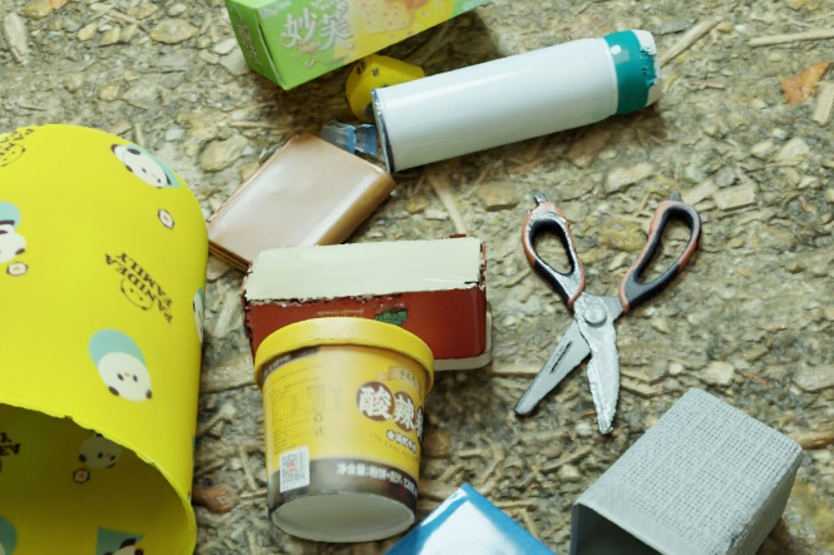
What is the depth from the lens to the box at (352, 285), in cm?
80.1
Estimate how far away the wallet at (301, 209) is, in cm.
90.7
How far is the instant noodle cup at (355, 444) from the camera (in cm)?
74.1
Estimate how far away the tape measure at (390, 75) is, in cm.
94.0
